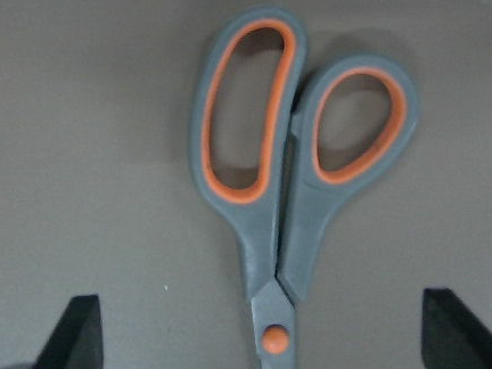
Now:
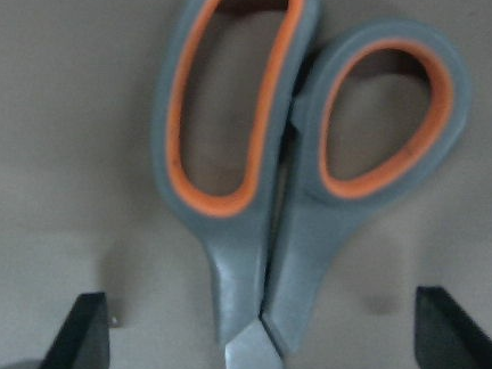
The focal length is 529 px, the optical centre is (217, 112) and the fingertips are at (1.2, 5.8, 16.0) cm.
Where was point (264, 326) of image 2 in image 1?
[279, 282]
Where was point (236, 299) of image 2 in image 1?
[257, 263]
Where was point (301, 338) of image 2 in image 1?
[307, 289]
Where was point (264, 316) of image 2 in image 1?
[279, 275]
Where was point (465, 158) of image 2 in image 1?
[418, 149]
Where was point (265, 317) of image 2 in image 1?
[279, 275]
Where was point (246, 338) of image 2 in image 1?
[266, 293]
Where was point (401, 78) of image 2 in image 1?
[369, 93]
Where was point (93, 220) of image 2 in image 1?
[146, 211]
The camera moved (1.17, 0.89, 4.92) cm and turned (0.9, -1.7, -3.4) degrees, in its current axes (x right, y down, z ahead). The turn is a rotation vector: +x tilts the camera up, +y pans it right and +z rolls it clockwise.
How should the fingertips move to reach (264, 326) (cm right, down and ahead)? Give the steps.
Same point in image 1: (279, 282)
Lens distortion: small
Without the rotation = (279, 282) rotated by (-0.9, 1.7, 3.4) degrees = (285, 296)
Parallax in y = 296 - 326 = -30 px
Pixels from centre = 296 - 112 = 184 px
Depth = (focal length · move down - pixels from centre · move ahead) / parallax = (529 · 0.89 - 184 · 4.92) / (-30) = (470.81 - 905.28) / (-30) = -434.47 / (-30) = 14.5 cm
Right of the camera = (x - centre x) · depth / focal length = (264 - 217) · 14.5 / 529 = 1.3 cm
Down from the camera = (y - centre y) · depth / focal length = (326 - 112) · 14.5 / 529 = 5.9 cm
Offset = (right, down, depth) - fingertips = (1.3, 5.9, 14.5) - (1.2, 5.8, 16.0) = (0.1, 0.1, -1.5) cm
Between the fingers? yes
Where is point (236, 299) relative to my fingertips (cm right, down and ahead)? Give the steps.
Same point in image 1: (257, 263)
Lens distortion: small
Without the rotation = (257, 263) rotated by (-0.9, 1.7, 3.4) degrees = (264, 275)
Parallax in x = 264 - 236 = 28 px
Pixels from centre = 264 - 217 = 47 px
Depth = (focal length · move right - pixels from centre · move ahead) / parallax = (529 · 1.17 - 47 · 4.92) / 28 = (618.93 - 231.24) / 28 = 387.69 / 28 = 13.8 cm
Right of the camera = (x - centre x) · depth / focal length = (236 - 217) · 13.8 / 529 = 0.5 cm
Down from the camera = (y - centre y) · depth / focal length = (299 - 112) · 13.8 / 529 = 4.9 cm
Offset = (right, down, depth) - fingertips = (0.5, 4.9, 13.8) - (1.2, 5.8, 16.0) = (-0.7, -0.9, -2.2) cm
Between the fingers? maybe
